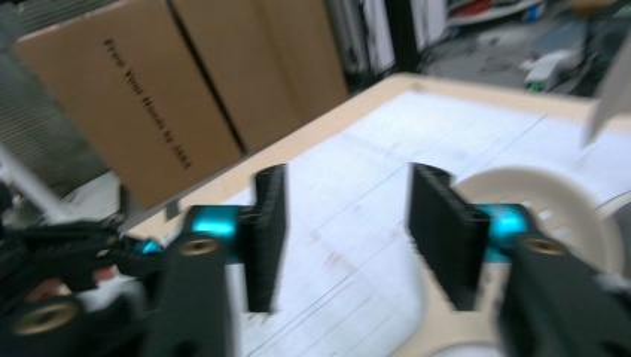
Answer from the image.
Report the depth value at point (x=389, y=329).

0.20 metres.

Which one is closer to the lens, point (x=319, y=23) or point (x=299, y=158), in this image?

Point (x=299, y=158).

Point (x=490, y=106) is less than 0.19 metres from camera, true?

No.

Give the depth of point (x=85, y=51) relative to the camera.

1.39 metres.

From where this photo was taken, how far away is point (x=258, y=21)?

1.65 metres.

Now find how far point (x=319, y=23) is from point (x=490, y=106).

1.65 metres.

Depth reading at point (x=270, y=88)?

1.81 metres.

what is distance between point (x=299, y=158) and point (x=258, y=21)

1.49 metres.

